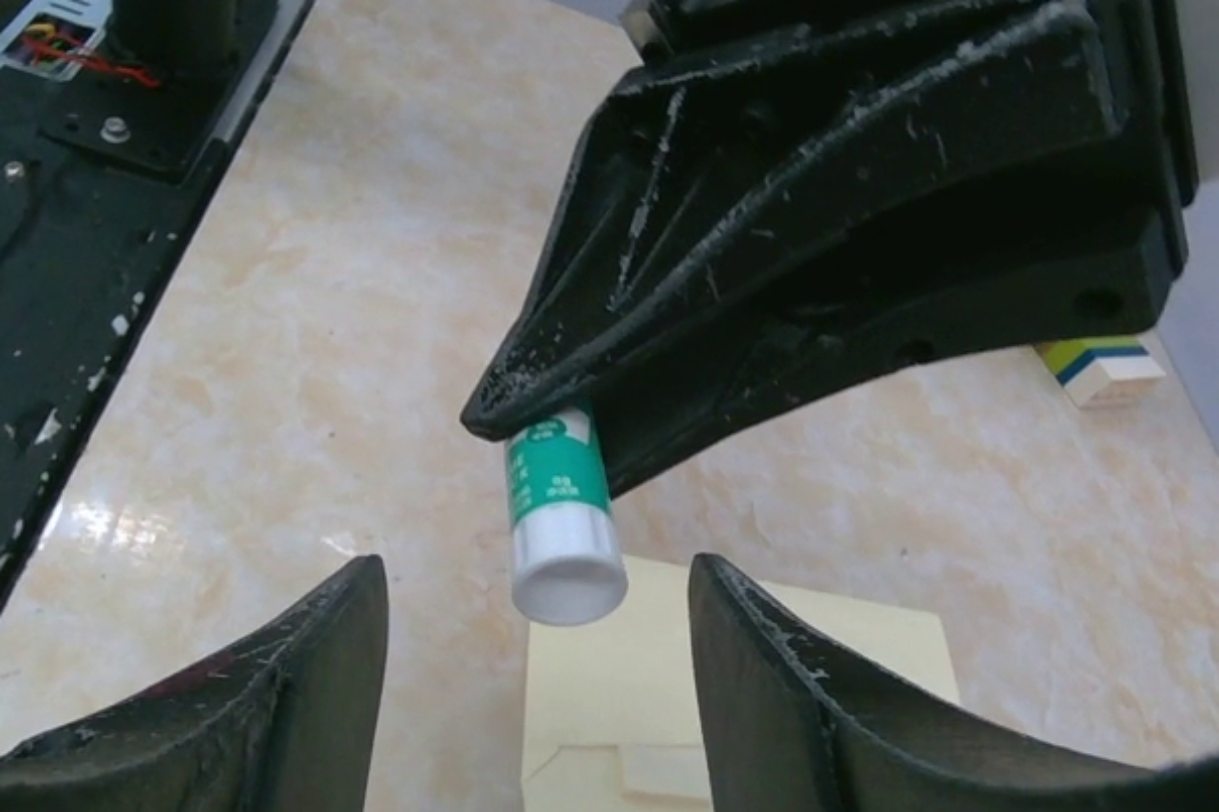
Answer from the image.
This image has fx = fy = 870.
1. Can you measure the green label near (553,448) to the envelope near (613,750)?
A: 9 inches
B: 15 inches
A
2. In terms of distance to the camera, which is greater: the envelope or the green label?
A: the envelope
B: the green label
A
3. How far off is the glue stick from whoever took this picture?
A: 20 inches
B: 3 inches
C: 11 inches
D: 6 inches
D
